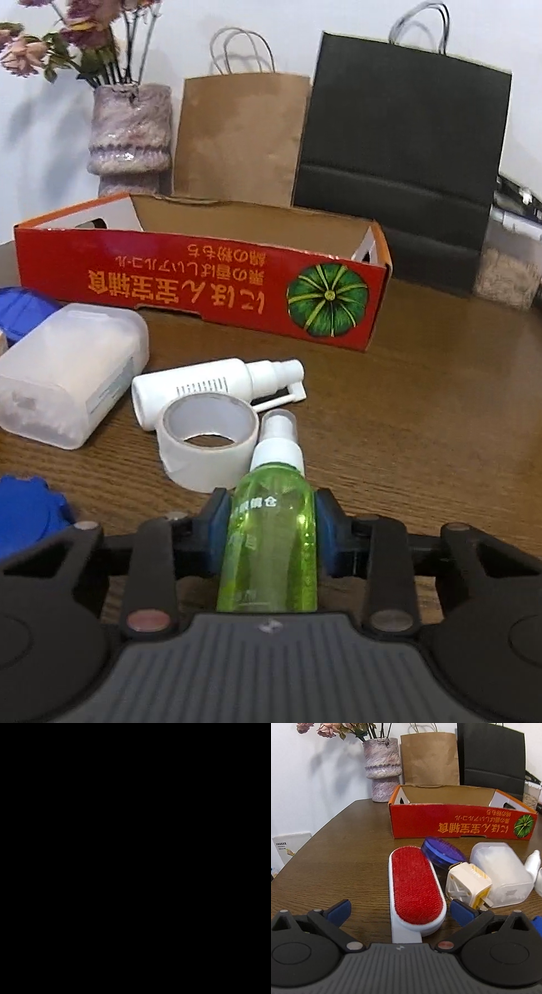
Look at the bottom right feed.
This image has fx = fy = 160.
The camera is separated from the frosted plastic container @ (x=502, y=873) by 15.9 centimetres.
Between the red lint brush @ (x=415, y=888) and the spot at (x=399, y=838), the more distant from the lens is the spot at (x=399, y=838).
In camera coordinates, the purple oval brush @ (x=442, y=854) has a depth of 19.2 centimetres.
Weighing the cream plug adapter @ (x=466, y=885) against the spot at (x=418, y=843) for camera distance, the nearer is the cream plug adapter @ (x=466, y=885).
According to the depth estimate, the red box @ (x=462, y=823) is 27.9 centimetres from the camera.
